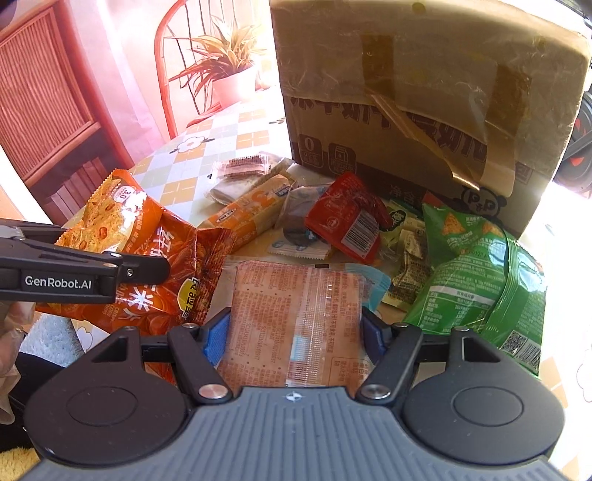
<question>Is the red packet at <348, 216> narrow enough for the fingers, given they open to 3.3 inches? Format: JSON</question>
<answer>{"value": true}</answer>
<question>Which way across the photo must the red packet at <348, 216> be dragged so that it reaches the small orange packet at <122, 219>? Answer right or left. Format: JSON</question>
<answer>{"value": "left"}</answer>
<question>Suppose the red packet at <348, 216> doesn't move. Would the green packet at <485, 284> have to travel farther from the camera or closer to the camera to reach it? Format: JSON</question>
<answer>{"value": "farther"}</answer>
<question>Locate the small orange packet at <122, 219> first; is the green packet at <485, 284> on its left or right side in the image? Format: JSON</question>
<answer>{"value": "right"}</answer>
